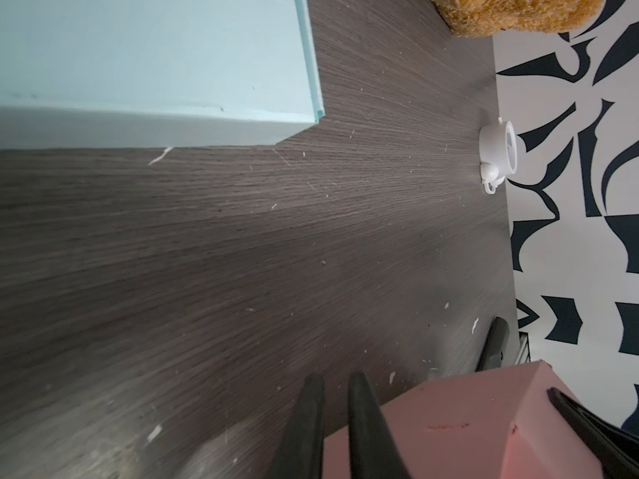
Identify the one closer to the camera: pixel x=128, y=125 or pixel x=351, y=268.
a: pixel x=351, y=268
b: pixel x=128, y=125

b: pixel x=128, y=125

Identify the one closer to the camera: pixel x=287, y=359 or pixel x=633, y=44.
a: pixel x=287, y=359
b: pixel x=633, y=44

a: pixel x=287, y=359

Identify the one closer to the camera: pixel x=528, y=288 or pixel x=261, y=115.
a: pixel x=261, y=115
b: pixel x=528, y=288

a: pixel x=261, y=115

